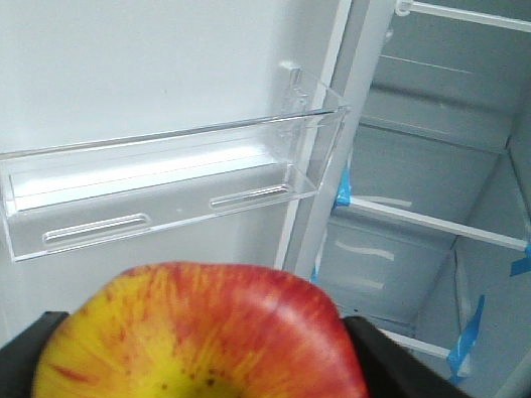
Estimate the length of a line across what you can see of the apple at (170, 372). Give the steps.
Physical size: about 6.0 cm
Edge pixels: (36, 372), (361, 372)
Size in the image = 361 - 36 = 325 px
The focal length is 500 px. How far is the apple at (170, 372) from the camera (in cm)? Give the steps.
Distance = focal length * physical size / size in the image = 500 * 6.0 / 325 = 9.2 cm
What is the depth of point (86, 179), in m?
0.408
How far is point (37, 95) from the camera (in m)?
0.356
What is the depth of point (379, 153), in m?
1.062
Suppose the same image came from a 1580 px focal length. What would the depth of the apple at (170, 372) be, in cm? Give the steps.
Distance = focal length * physical size / size in the image = 1580 * 6.0 / 325 = 29.2 cm
